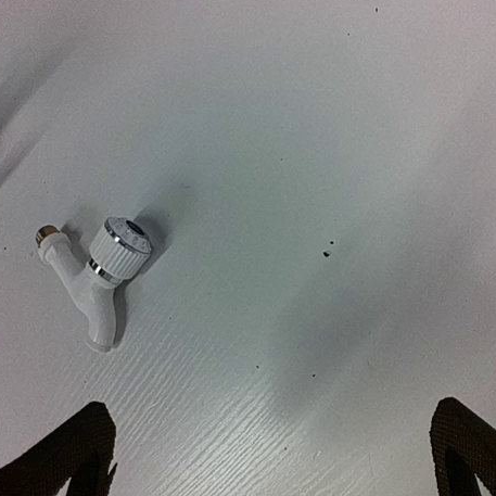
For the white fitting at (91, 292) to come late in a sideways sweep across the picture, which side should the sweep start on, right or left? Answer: right
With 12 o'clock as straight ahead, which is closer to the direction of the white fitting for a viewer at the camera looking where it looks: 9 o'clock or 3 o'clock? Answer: 9 o'clock
